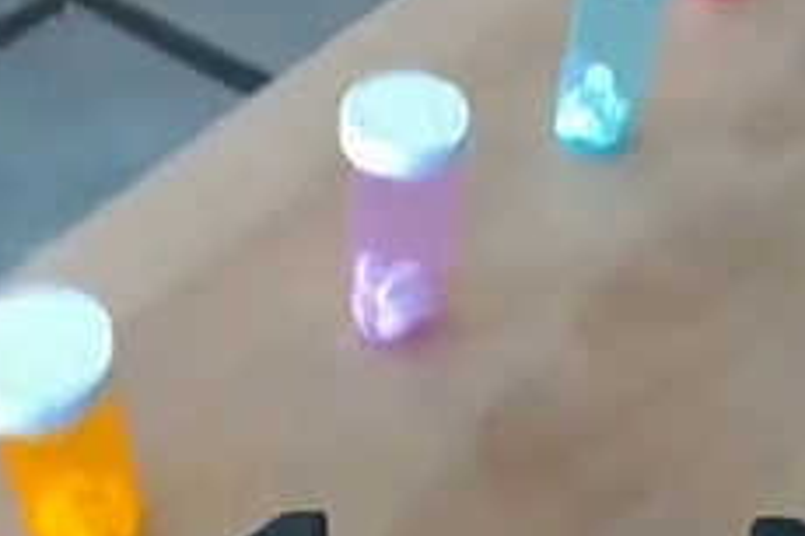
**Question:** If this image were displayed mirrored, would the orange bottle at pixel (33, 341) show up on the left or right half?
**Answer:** Right.

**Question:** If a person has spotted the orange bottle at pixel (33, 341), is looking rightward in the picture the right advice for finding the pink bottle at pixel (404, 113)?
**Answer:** Yes.

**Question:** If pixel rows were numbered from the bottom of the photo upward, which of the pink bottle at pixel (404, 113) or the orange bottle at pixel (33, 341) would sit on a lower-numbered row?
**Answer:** The orange bottle.

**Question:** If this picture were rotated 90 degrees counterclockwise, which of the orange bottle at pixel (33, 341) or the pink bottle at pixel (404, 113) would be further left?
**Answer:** The pink bottle.

